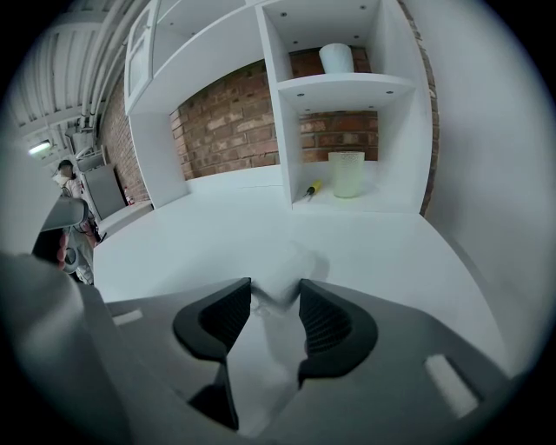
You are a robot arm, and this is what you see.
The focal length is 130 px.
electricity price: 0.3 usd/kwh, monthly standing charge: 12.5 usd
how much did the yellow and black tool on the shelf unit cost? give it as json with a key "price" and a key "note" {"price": null, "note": "can't tell from the photo"}
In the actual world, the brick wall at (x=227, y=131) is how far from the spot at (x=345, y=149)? 55.0 cm
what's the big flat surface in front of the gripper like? a plain white tabletop
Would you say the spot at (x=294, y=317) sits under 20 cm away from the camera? Yes
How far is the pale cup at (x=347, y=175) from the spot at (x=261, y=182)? 36.2 cm
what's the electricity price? 0.3 usd/kwh
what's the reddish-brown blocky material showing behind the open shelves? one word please brick
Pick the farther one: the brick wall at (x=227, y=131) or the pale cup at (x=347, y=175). The brick wall
